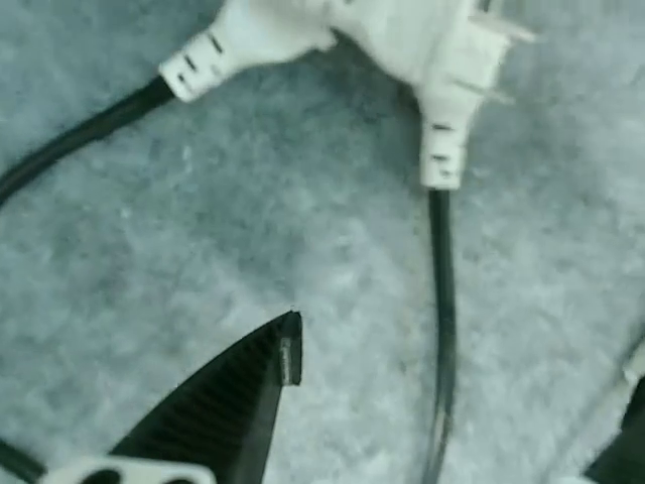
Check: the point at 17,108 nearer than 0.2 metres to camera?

yes

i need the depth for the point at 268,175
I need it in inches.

approximately 4.6 inches

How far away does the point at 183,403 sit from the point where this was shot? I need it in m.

approximately 0.089 metres

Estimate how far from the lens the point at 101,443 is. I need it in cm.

approximately 13.4 centimetres

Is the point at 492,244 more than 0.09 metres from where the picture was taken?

yes

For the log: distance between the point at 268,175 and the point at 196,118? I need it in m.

approximately 0.022 metres

